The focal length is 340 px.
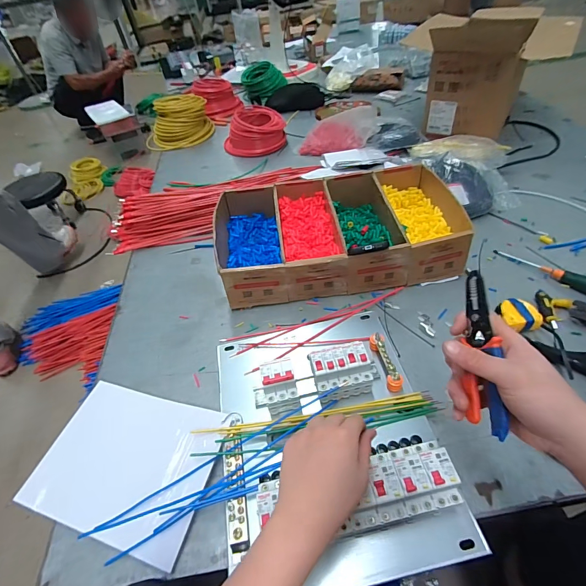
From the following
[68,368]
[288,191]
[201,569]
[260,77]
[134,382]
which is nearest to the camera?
[201,569]

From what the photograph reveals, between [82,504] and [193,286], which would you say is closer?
[82,504]

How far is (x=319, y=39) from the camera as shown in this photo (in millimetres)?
2252

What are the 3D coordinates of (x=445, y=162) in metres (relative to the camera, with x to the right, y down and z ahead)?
(0.422, -0.361, 0.945)

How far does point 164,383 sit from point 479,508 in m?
0.549

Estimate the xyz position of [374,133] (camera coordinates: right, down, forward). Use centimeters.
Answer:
(28.3, -55.7, 119.1)

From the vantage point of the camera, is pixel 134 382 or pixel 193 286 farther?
pixel 193 286

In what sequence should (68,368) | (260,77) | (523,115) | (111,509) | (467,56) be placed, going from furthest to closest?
(260,77), (523,115), (68,368), (467,56), (111,509)

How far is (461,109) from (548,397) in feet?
3.746

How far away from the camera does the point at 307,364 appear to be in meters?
0.626

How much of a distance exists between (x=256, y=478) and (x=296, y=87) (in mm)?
1608

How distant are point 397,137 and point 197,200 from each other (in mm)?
719

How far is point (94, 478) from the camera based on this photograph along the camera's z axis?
0.533 metres

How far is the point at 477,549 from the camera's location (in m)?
0.425

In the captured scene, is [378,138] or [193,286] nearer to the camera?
[193,286]

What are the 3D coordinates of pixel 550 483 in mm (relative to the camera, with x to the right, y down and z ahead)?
(361, 267, 472)

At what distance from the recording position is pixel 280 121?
4.334 feet

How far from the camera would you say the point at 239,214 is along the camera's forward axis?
91.8 cm

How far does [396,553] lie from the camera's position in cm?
45.1

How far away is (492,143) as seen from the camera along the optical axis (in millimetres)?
1065

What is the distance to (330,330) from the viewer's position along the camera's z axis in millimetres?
682

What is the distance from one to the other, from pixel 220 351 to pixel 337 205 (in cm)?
49.9

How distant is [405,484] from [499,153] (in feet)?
3.382
